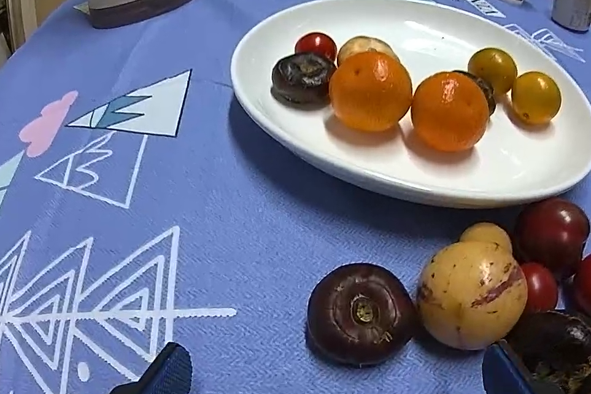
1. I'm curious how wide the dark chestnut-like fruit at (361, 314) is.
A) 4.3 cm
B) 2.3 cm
A
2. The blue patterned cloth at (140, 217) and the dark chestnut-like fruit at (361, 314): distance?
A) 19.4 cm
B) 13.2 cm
B
